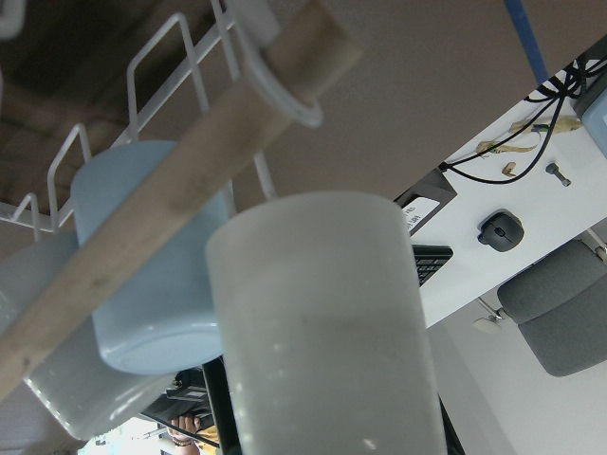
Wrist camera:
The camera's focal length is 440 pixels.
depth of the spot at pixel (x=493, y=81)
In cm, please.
Close to 34.7 cm.
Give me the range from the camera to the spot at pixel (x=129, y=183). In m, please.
Estimated at 0.173 m.
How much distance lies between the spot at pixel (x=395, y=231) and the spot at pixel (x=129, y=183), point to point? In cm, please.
Roughly 10.7 cm.
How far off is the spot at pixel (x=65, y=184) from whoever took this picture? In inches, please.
That's 11.5 in.
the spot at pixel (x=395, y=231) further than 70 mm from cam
yes
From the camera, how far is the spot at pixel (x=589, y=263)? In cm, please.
It's roughly 171.0 cm from the lens.
